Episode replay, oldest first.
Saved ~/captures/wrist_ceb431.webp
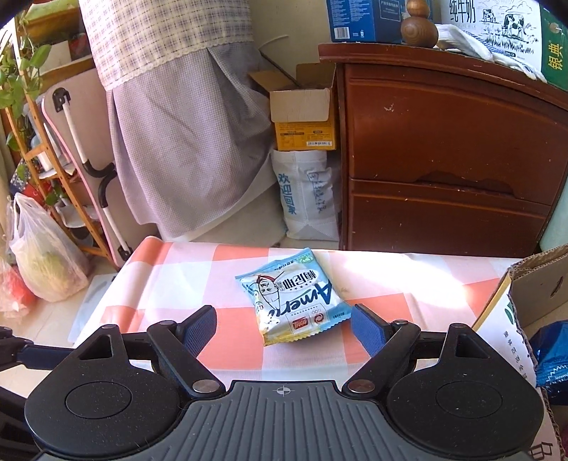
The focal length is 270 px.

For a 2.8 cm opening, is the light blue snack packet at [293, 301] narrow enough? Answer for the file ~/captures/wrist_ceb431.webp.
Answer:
nope
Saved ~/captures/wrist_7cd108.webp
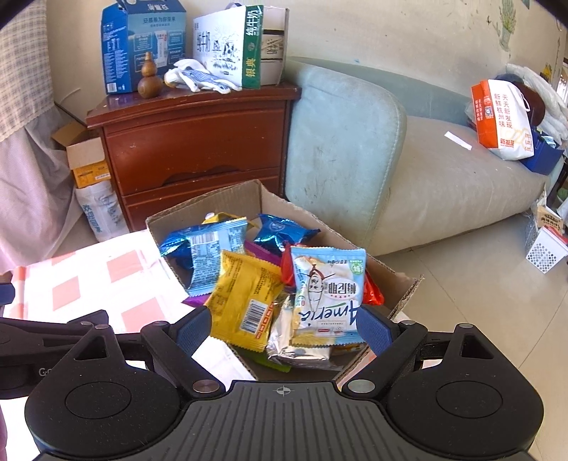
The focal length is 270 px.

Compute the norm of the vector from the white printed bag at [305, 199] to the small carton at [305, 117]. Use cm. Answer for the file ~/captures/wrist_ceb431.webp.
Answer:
Taking depth into account, the white printed bag at [305, 199] and the small carton at [305, 117] are 20.2 cm apart.
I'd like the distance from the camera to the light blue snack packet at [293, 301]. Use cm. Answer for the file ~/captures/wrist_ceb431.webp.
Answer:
As far as I can tell, the light blue snack packet at [293, 301] is 19.0 cm from the camera.
